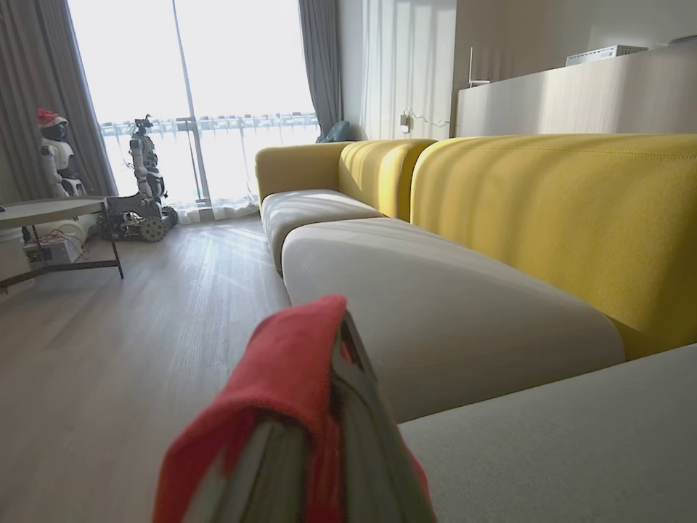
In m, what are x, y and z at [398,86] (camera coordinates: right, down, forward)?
(0.307, -1.091, 2.270)

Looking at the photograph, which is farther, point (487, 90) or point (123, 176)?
point (123, 176)

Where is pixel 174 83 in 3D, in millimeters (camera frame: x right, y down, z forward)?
(-1591, -1635, 3164)

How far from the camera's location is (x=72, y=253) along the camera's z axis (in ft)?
7.265

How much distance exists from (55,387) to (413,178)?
58.88 inches

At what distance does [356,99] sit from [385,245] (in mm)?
2349

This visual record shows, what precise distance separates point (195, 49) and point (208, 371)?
3.194m

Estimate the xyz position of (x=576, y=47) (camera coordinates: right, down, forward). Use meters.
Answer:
(0.894, -0.843, 1.455)

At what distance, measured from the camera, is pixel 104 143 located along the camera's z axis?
2984 mm

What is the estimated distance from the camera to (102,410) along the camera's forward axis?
3.183 feet

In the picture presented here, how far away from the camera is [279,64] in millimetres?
3315

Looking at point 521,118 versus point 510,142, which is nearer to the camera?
point 510,142

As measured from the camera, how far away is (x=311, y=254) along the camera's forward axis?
1.124 metres

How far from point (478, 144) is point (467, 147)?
0.041 meters

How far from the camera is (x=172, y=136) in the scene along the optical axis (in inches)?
128.34

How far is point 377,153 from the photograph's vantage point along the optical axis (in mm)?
1901

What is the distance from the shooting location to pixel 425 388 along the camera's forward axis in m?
0.556

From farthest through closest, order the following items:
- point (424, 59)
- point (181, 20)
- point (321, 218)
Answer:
point (181, 20) > point (424, 59) > point (321, 218)

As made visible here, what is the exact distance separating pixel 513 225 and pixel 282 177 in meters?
1.916

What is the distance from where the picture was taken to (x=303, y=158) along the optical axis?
100.31 inches

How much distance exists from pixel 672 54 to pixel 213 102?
3324 mm

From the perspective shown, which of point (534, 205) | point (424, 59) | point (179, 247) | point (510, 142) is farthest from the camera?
point (179, 247)

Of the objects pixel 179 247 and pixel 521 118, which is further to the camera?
pixel 179 247
